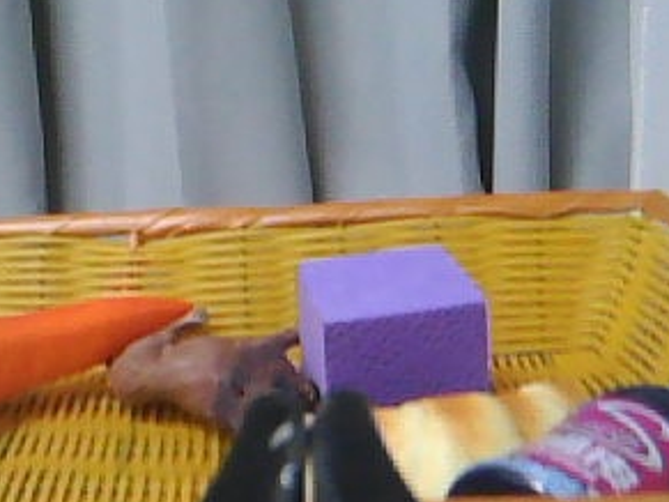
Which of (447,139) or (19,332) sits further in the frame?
(447,139)

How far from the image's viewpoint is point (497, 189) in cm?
67.3

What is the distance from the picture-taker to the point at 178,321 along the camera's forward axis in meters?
0.472

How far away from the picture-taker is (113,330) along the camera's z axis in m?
0.457

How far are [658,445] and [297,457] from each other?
0.231 m

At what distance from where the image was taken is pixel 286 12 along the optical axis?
64.7 cm

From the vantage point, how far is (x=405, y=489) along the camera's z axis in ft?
0.305

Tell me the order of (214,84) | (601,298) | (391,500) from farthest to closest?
(214,84) → (601,298) → (391,500)

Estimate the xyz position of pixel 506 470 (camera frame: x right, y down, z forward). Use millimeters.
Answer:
(43, 54, 288)

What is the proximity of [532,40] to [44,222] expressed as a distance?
0.300 m

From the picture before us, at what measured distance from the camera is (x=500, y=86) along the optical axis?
65.5 centimetres

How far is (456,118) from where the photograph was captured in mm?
659

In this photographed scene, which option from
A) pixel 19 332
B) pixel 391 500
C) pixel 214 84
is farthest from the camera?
pixel 214 84

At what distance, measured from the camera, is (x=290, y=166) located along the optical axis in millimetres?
672

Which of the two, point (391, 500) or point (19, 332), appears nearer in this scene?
point (391, 500)

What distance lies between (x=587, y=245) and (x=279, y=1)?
24.8cm

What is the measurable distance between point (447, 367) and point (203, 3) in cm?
31.8

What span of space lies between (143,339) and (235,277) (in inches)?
2.47

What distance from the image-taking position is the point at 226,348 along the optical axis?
1.419ft

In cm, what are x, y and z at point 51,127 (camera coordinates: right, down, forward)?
(-17.2, -7.5, 67.8)

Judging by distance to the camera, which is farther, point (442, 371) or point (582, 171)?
point (582, 171)

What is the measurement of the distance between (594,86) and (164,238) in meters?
0.293

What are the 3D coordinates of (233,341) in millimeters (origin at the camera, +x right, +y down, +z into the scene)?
(-39, 35, 437)
